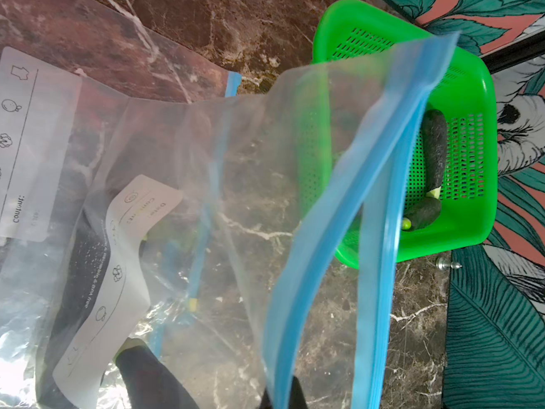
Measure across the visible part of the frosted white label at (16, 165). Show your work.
True size ≈ 13.9 cm
Edges: (0, 235), (41, 61)
Size in pixels = sqrt((41 - 0)^2 + (235 - 61)^2) = 179 px
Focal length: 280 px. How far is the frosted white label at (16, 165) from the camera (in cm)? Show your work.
Depth = focal length * true size / size in pixels = 280 * 13.9 / 179 = 21.7 cm
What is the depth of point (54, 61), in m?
0.24
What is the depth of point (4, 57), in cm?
22.2
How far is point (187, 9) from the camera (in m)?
0.29
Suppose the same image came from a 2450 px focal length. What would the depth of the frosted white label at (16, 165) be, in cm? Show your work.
Depth = focal length * true size / size in pixels = 2450 * 13.9 / 179 = 190.3 cm
